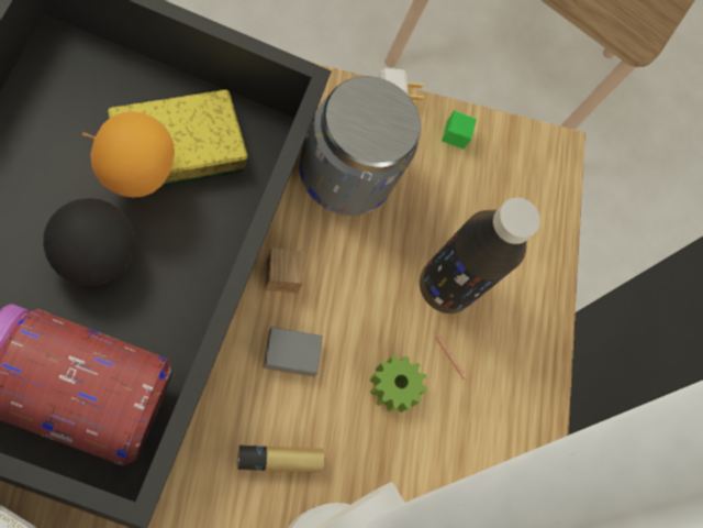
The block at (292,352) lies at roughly 70 centimetres from the camera.
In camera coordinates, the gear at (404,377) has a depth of 72 centimetres.
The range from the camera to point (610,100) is 203 centimetres.
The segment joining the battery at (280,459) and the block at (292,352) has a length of 8 centimetres.
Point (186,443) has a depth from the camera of 68 centimetres.
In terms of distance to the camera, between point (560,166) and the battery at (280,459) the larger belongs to point (560,166).
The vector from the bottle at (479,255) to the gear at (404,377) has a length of 13 centimetres.
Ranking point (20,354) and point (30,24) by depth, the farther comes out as point (30,24).
